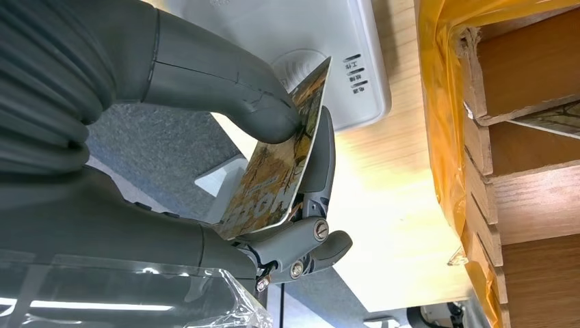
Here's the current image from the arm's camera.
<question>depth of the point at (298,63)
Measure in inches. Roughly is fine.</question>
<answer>Approx. 6 in</answer>
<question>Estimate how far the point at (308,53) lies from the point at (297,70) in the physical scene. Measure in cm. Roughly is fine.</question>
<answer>Approx. 1 cm</answer>
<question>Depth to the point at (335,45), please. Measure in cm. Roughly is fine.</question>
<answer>Approx. 14 cm</answer>
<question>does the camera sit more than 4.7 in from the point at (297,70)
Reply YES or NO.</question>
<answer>YES</answer>
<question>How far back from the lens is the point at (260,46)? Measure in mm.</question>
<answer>Approx. 148 mm</answer>
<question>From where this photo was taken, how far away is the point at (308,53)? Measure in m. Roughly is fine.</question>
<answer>Approx. 0.15 m</answer>
